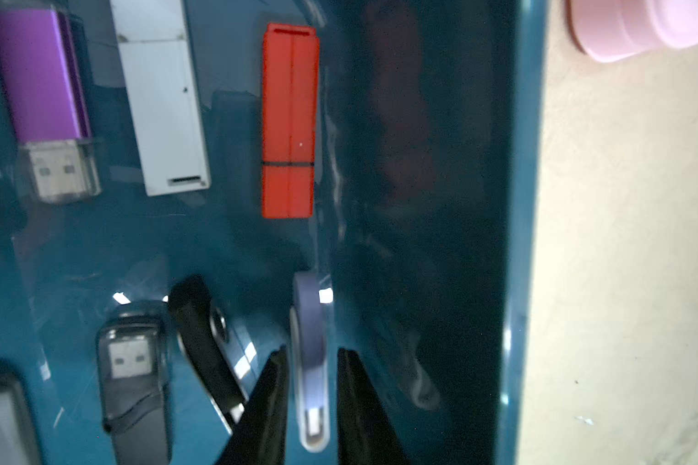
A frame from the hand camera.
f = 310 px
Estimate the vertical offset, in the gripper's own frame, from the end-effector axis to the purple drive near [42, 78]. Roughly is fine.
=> up 77 mm
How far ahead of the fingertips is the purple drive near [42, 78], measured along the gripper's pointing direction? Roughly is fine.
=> about 21 mm
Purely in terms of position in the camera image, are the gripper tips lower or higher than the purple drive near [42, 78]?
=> lower
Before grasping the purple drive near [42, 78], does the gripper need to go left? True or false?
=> true
